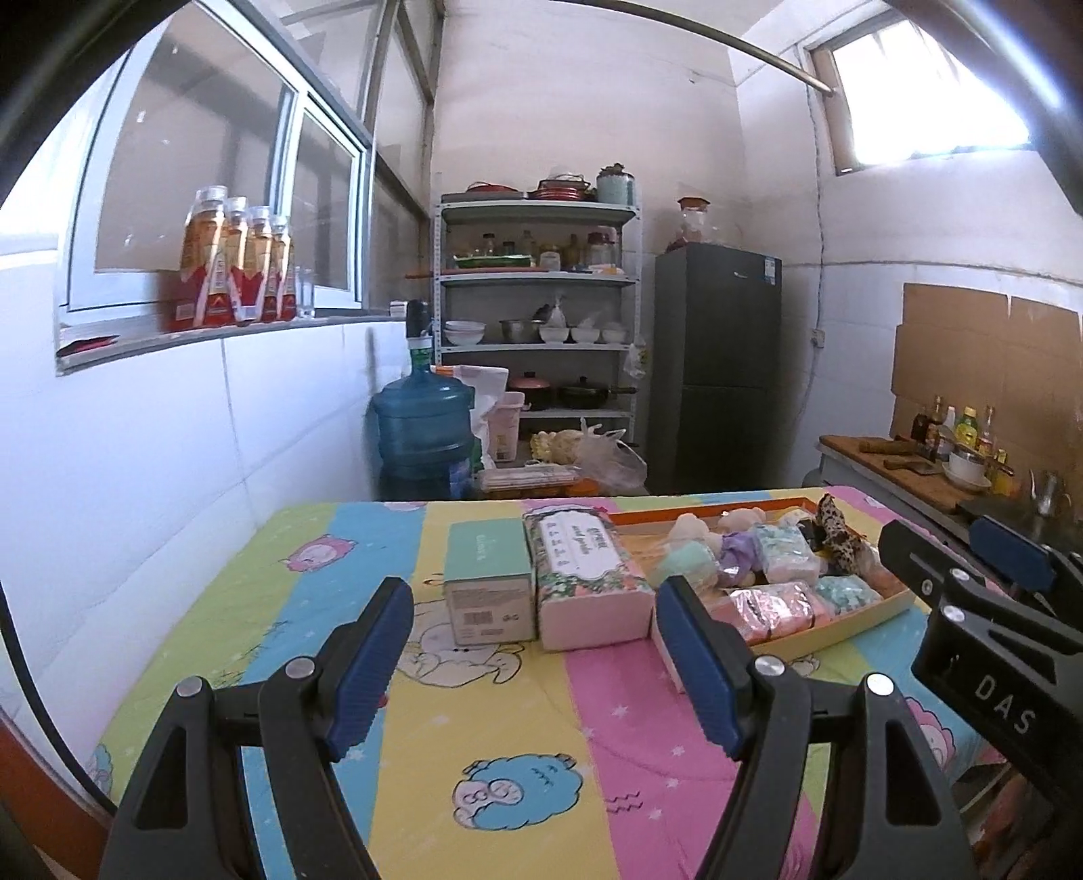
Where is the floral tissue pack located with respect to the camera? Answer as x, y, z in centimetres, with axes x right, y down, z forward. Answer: [3.3, 7.6, 29.7]
